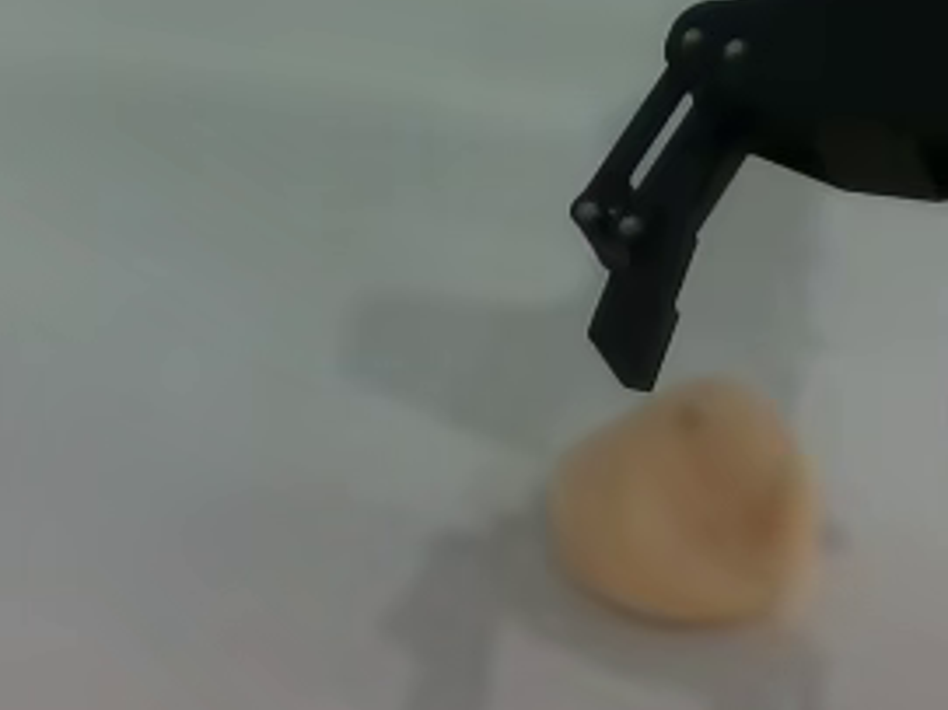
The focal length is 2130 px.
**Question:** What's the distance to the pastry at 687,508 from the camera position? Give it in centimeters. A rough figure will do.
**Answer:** Roughly 50 centimeters.

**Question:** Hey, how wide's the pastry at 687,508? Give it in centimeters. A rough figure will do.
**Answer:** I'd estimate 6 centimeters.

